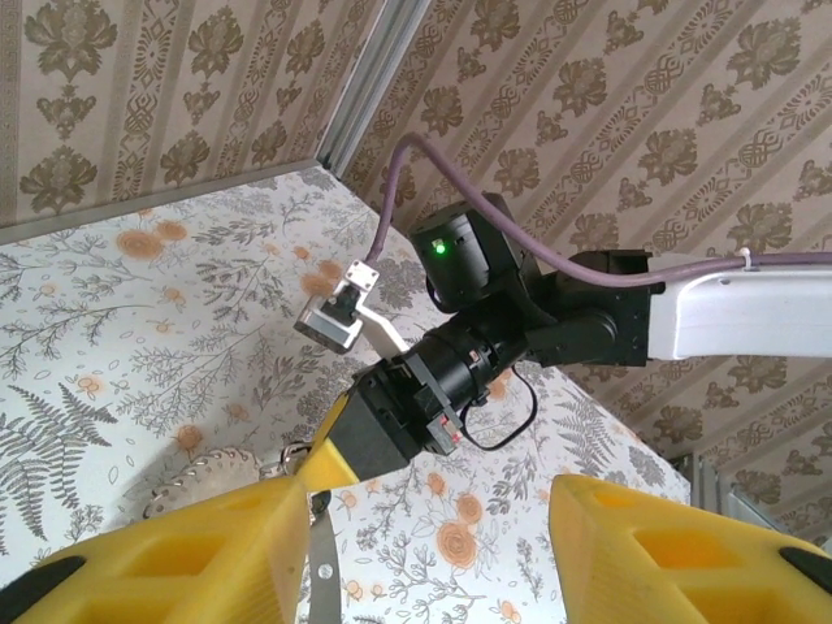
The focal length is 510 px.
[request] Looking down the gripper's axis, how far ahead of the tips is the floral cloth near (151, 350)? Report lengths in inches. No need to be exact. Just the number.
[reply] 11
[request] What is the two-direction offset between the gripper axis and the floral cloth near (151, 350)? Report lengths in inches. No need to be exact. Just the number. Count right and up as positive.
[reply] -9, -5
